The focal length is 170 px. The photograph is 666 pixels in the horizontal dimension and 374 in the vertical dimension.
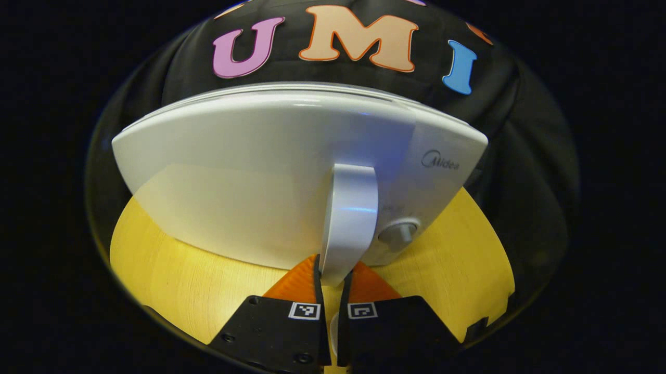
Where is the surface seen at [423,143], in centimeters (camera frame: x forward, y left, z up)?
(7.3, -4.7, 2.8)

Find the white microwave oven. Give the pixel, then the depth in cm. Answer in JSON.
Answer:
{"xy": [249, 176], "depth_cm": 8.6}

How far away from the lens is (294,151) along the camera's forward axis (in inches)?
2.96

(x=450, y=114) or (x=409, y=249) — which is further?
(x=450, y=114)

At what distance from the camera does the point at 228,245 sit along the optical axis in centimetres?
16.4

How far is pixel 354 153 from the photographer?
0.248 feet

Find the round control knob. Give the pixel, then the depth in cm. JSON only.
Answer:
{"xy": [400, 231], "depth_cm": 12.5}

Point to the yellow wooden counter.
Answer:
[171,281]

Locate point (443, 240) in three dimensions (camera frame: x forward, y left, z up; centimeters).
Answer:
(29.3, -24.5, -12.8)

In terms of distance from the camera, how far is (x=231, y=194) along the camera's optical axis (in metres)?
0.10

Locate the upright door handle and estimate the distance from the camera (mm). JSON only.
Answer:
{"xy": [349, 218], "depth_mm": 66}

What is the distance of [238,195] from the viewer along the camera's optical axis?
9.8 centimetres

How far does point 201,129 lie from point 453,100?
2.221 feet

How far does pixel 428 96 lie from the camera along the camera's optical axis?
405mm

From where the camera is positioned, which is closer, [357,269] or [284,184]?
[284,184]

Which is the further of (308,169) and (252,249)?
(252,249)

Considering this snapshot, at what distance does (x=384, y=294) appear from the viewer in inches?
3.11

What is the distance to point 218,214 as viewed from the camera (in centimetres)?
11.7

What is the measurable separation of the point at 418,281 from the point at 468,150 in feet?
0.87

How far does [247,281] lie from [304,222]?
18.6cm

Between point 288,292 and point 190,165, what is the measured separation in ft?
0.37
